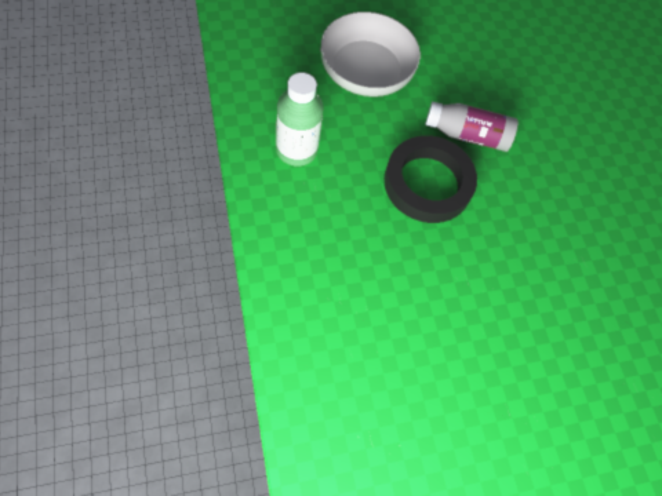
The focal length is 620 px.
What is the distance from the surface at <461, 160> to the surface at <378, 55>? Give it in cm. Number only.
20.3
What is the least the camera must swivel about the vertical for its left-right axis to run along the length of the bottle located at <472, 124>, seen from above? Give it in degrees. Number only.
14
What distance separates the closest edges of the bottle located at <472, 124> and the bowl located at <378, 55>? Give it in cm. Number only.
4.2
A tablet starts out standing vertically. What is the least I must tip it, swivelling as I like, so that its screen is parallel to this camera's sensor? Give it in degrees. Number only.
64
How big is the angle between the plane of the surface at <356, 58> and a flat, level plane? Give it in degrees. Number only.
0
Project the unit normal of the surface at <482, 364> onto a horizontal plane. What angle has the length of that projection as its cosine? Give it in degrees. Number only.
90
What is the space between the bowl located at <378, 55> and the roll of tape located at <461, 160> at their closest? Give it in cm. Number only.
7.3
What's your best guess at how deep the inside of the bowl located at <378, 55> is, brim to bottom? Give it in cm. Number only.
3.3
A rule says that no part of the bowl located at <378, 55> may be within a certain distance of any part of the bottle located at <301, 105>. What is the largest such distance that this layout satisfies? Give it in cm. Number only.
7.4
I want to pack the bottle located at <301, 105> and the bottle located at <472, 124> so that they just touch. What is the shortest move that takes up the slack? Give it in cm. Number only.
14.2
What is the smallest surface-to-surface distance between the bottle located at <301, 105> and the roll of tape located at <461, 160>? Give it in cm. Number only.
8.8
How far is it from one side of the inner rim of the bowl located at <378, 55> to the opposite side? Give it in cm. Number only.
12.9
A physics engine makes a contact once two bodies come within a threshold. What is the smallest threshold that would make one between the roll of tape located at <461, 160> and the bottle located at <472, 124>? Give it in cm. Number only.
1.5
